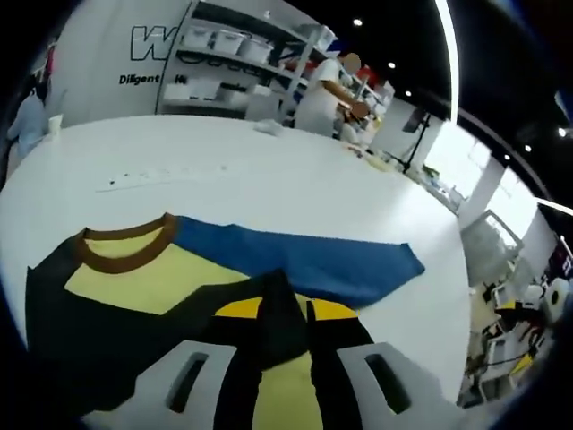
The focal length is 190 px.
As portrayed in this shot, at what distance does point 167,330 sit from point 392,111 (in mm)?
5874

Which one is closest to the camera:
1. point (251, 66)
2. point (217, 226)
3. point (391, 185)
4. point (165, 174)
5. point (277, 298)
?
point (277, 298)

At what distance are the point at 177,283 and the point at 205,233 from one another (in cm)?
7.6

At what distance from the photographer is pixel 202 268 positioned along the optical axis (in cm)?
17.2

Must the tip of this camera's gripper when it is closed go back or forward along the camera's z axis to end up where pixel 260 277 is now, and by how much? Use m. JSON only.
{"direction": "forward", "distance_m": 0.059}

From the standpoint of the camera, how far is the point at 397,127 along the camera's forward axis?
4.118m

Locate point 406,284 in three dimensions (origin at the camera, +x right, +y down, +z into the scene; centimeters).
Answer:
(19.9, 11.9, 26.2)

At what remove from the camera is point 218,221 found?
240 mm

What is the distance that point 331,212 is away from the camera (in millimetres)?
373

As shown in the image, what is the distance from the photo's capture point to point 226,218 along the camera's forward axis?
0.828ft

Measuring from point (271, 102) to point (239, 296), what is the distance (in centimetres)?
231.3

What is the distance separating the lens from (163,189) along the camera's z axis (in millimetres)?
247

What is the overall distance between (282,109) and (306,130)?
103.7 centimetres

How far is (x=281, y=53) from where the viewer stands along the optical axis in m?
2.090

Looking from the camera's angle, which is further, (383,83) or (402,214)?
(383,83)

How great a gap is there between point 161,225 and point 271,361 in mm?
187

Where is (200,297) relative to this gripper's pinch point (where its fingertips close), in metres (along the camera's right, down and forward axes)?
(-0.076, 0.022, 0.017)

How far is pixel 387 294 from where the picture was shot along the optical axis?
230 millimetres

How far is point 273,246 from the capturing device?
23.5 cm

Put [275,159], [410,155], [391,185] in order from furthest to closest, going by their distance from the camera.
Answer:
[410,155] → [391,185] → [275,159]

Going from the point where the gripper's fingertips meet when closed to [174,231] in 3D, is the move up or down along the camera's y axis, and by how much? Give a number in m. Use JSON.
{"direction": "up", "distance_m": 0.031}

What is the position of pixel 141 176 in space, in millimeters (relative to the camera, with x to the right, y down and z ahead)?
(-256, -64, 248)

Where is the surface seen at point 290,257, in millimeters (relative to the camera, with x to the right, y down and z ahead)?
(1, 53, 230)

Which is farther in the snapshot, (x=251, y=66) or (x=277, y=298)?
(x=251, y=66)

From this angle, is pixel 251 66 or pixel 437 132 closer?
pixel 251 66

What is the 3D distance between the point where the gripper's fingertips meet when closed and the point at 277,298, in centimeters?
4.4

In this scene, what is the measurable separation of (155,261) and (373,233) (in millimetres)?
374
